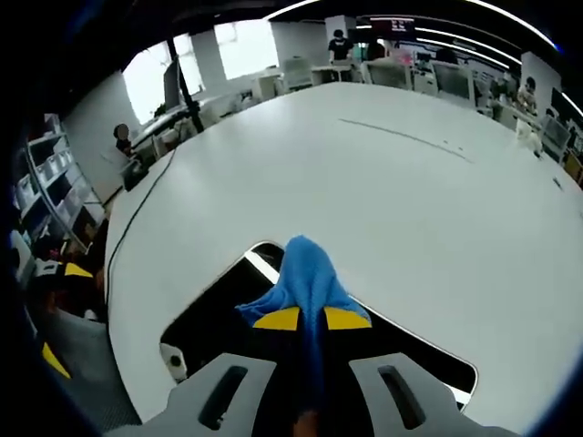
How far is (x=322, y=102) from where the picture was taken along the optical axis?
1.700 feet

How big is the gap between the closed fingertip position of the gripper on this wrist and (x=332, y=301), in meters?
0.02

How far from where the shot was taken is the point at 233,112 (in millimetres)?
3968

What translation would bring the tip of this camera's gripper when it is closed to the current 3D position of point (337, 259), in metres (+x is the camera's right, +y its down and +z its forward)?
(0.018, -0.026, 0.030)

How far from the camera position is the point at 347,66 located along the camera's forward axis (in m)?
2.60

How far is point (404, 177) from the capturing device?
0.22 metres

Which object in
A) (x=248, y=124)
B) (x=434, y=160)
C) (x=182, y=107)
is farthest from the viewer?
(x=182, y=107)

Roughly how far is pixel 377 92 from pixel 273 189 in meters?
0.68

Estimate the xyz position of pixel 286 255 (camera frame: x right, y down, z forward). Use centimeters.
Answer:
(-1.1, 2.1, 12.9)

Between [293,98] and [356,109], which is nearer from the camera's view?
[356,109]

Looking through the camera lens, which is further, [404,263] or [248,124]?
[248,124]

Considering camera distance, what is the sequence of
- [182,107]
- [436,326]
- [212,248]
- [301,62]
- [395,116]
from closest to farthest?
1. [436,326]
2. [212,248]
3. [395,116]
4. [182,107]
5. [301,62]

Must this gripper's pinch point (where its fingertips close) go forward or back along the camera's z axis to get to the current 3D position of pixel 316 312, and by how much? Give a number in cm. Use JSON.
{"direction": "back", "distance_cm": 2.6}

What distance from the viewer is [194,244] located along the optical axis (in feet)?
0.65

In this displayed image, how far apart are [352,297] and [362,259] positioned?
1.39 inches

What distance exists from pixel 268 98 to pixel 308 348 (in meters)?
4.64

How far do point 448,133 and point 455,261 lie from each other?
0.34 metres

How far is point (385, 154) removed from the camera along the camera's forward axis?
0.841 ft

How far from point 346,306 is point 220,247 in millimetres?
139

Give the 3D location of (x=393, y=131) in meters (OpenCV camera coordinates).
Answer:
(0.175, -0.177, 0.312)

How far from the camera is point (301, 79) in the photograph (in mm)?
2636

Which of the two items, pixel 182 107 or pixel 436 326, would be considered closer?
pixel 436 326

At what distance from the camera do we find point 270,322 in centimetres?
8.7

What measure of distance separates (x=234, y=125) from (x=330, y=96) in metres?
0.34

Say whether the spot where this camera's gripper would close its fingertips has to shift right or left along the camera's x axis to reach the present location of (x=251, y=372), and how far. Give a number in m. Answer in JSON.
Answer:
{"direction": "left", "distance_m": 0.029}

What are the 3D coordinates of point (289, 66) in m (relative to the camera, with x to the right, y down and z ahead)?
(-0.239, -2.745, 2.554)

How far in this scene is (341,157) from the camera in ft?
0.86
